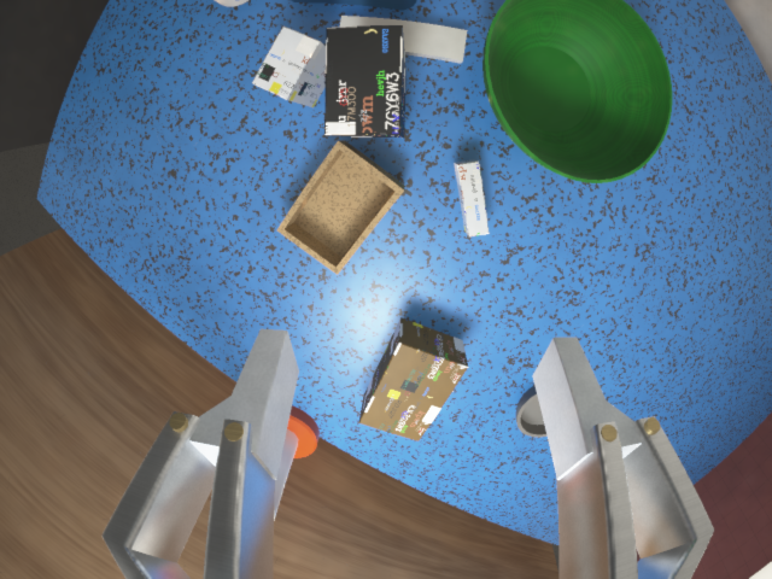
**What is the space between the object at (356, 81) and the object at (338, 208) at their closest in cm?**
0.9 cm.

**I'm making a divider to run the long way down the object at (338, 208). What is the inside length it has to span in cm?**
8.3 cm.

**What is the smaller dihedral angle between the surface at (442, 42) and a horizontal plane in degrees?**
0°.

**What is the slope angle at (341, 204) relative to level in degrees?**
0°.

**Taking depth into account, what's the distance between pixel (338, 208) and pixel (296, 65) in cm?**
13.5 cm.

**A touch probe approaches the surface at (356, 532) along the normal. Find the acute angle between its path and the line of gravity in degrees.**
90°.

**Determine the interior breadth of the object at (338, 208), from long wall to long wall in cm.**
5.6 cm.

